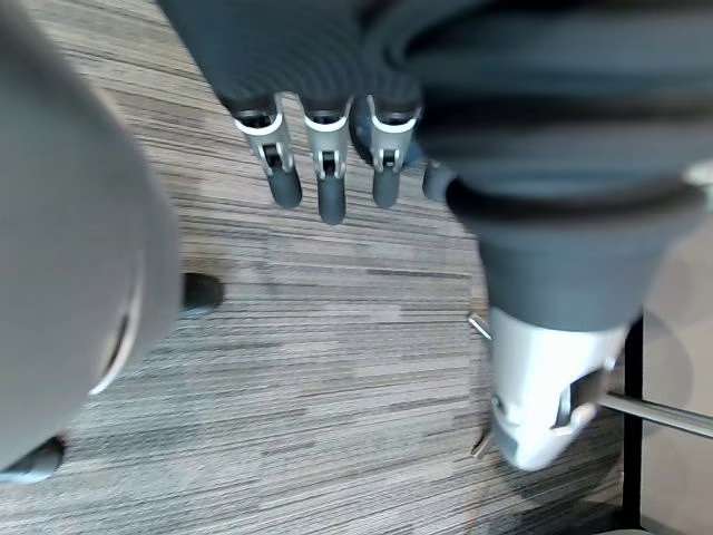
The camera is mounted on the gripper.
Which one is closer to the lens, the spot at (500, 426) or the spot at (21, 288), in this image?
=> spot at (21, 288)
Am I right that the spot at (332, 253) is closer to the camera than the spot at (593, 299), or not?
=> no
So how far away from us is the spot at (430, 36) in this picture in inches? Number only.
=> 1.7
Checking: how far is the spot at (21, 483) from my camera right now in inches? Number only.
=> 17.5
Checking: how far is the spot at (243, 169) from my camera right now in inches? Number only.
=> 23.0
